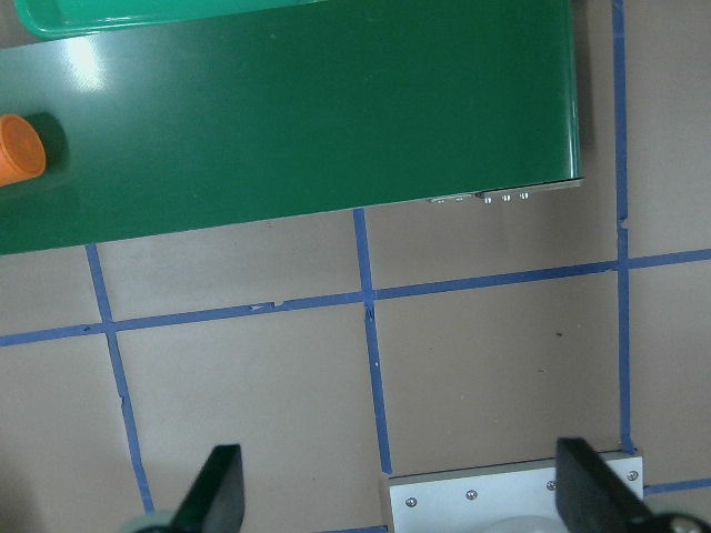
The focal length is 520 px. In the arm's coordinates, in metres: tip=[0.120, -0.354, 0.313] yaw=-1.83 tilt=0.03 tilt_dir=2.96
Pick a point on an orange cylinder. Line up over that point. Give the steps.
Orange cylinder: at (23, 158)
Going straight down, the gripper lands at: (370, 281)
Offset right in the picture ≈ -0.244 m
Offset up in the picture ≈ 0.111 m
Picture right, in the arm's axes = (cos(yaw), sin(yaw)) = (cos(-1.83), sin(-1.83)) = (-0.256, -0.967)
Picture up, in the arm's axes = (-sin(yaw), cos(yaw)) = (0.967, -0.256)
Move = offset right · picture right + offset up · picture up = -0.244 · (-0.256, -0.967) + 0.111 · (0.967, -0.256) = (0.170, 0.208) m
New position = tip + move = (0.120, -0.354) + (0.170, 0.208) = (0.290, -0.146) m
Distance to move = √(0.170² + 0.208²) = 0.269 m
Lined up to begin with (within 0.02 m)? 0.269 ≥ 0.02, so no
